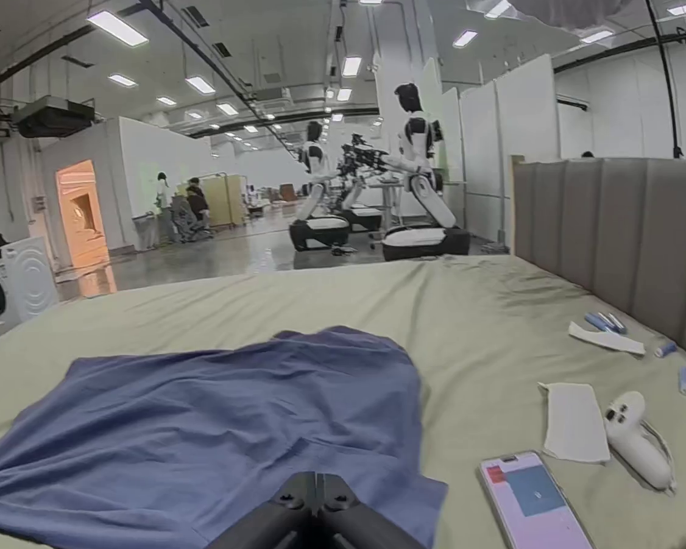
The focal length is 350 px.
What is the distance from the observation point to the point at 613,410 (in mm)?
311

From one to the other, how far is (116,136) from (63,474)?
26.224ft

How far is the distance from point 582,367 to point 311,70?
28.808ft

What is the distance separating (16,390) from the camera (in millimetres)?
476

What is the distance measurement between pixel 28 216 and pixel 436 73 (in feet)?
26.652

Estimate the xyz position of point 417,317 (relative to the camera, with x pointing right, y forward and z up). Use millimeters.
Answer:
(153, 702, -85)

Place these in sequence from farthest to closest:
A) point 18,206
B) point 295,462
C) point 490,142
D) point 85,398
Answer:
point 18,206, point 490,142, point 85,398, point 295,462

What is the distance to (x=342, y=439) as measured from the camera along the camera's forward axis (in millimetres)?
342

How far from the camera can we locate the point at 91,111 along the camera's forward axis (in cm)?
588.5

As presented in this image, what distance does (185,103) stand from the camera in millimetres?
7221

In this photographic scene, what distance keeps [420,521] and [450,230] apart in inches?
106.15

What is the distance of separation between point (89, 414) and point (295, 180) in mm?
7771

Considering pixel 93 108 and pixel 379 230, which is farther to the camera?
pixel 93 108

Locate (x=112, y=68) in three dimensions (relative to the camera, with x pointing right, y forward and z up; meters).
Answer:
(-5.062, 6.012, 5.049)

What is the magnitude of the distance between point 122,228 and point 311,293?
7.442m

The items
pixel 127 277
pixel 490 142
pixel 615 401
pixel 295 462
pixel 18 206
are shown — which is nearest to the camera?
pixel 295 462

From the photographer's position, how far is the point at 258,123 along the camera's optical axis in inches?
296.79

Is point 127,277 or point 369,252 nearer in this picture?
point 369,252

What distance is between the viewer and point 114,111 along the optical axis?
21.180 feet

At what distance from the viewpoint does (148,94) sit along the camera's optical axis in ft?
22.167

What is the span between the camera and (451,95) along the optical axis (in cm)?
422.7

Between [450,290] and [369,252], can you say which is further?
[369,252]

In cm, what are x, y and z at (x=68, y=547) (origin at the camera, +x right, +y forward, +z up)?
(-25.7, 18.1, -24.5)
